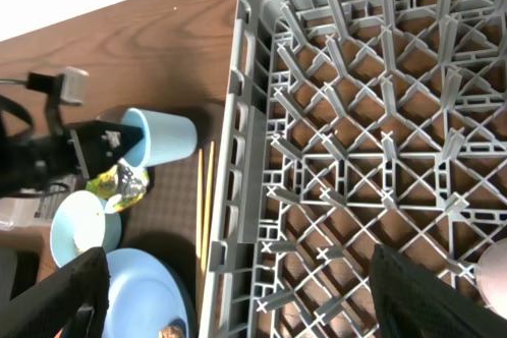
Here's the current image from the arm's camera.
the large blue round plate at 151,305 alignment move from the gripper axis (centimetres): 12.7 left, 30.7 down
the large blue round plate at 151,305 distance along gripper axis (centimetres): 25.1
